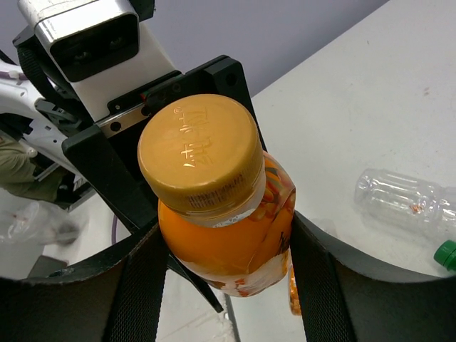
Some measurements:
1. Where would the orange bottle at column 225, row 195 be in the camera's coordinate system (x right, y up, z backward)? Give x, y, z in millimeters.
-3, -6, -86
